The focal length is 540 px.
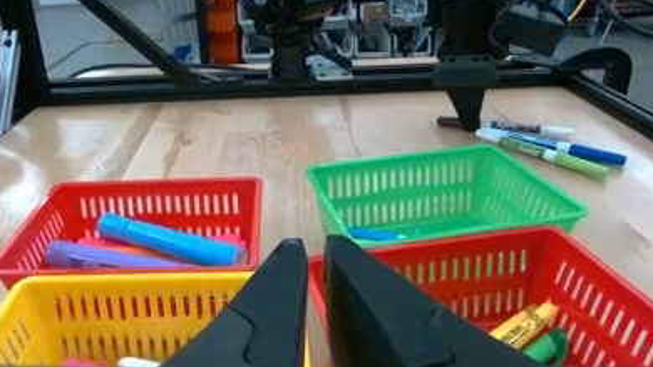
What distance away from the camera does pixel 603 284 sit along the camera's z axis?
29.3 cm

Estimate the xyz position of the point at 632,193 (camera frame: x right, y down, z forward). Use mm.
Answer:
(253, 8, 492)

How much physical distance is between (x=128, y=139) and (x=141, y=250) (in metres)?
0.283

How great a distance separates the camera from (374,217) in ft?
1.433

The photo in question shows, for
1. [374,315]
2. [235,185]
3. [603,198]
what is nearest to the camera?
[374,315]

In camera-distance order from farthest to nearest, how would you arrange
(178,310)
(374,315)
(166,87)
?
1. (166,87)
2. (178,310)
3. (374,315)

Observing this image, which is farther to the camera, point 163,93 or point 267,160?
point 163,93

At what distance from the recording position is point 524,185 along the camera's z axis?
0.393m

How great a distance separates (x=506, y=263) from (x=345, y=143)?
0.288 metres

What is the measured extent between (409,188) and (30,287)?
0.277m

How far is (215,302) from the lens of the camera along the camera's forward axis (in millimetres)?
286

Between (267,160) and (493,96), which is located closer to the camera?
(267,160)

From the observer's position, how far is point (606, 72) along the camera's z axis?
761 millimetres

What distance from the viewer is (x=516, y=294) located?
0.346 m

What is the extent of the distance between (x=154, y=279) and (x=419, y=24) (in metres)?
2.111

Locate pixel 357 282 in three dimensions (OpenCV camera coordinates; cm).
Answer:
(0.4, 1.5, 8.5)

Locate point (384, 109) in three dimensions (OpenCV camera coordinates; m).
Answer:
(0.070, -0.092, 0.693)

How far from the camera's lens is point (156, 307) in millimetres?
284

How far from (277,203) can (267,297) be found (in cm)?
40.3

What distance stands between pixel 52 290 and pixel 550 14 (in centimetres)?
49.6

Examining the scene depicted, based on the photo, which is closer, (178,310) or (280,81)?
(178,310)

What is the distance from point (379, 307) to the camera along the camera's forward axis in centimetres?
7.7

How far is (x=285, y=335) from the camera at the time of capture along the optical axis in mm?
67
